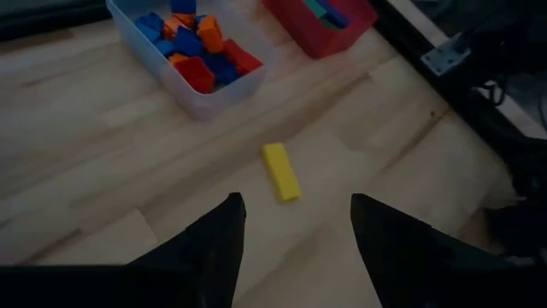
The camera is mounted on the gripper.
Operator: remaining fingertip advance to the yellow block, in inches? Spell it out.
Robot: eight inches
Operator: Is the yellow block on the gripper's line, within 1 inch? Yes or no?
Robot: no
